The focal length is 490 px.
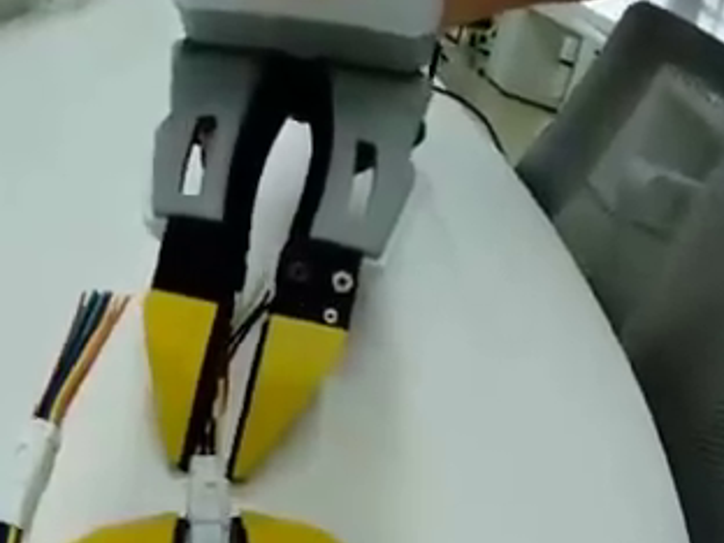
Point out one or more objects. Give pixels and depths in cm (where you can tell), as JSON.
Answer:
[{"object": "white connector", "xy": [207, 507], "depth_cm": 11.3}, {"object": "spare harness", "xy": [33, 467], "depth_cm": 10.1}, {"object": "mating cable", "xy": [228, 351]}]

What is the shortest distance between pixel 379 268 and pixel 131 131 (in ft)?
0.57

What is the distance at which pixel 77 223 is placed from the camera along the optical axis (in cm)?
18.8

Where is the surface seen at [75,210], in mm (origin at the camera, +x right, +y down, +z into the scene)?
(-131, -30, 195)

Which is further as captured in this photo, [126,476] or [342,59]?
[342,59]

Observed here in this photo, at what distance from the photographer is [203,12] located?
0.12 m

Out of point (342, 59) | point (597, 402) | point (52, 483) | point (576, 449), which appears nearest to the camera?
point (52, 483)

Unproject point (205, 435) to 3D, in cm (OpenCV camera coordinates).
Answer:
(-4.3, 4.8, 12.9)

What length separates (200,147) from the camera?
139mm

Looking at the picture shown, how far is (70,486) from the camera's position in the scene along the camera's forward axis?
0.352 ft

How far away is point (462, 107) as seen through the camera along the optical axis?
0.43 m

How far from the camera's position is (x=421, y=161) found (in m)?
0.31

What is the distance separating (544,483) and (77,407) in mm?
160

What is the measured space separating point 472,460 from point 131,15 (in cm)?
60.9

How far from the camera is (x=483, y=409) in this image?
17.2 centimetres

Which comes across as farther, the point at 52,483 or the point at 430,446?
the point at 430,446

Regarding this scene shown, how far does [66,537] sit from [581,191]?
0.35 meters

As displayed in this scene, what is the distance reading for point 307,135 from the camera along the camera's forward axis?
302mm
